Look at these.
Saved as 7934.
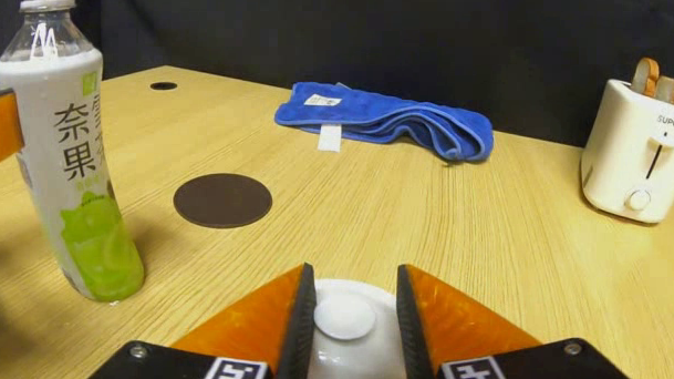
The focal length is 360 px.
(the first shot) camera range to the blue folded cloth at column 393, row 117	48 centimeters
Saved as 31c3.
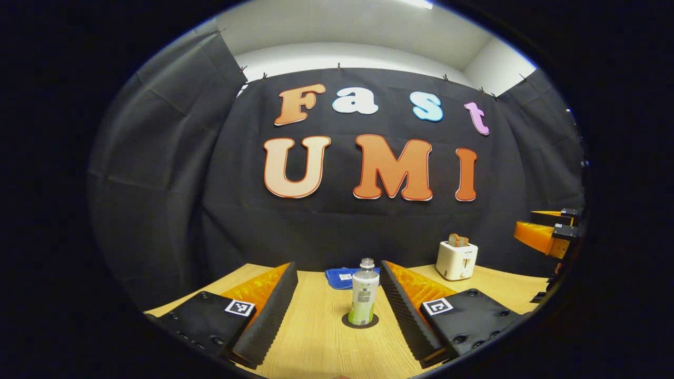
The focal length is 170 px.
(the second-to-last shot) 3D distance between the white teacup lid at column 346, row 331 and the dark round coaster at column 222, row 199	22 centimeters
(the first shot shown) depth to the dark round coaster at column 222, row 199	31 centimeters
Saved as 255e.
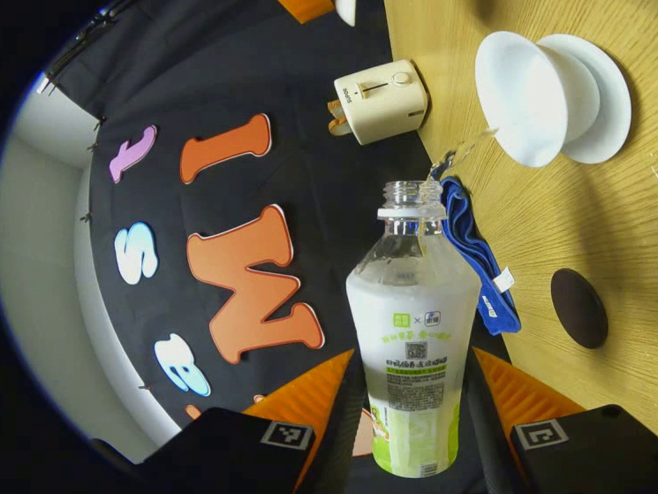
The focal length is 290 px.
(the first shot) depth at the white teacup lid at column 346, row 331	13 centimeters
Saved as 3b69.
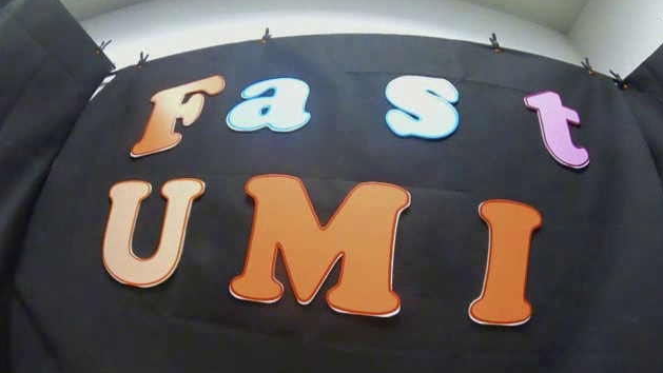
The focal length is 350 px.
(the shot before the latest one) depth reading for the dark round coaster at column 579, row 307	17 centimeters
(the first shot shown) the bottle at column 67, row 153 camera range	13 centimeters
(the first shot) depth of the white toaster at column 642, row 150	27 centimeters
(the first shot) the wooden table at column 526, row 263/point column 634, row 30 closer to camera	the wooden table at column 526, row 263
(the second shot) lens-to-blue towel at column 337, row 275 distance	60 centimeters
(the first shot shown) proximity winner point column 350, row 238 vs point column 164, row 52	point column 350, row 238
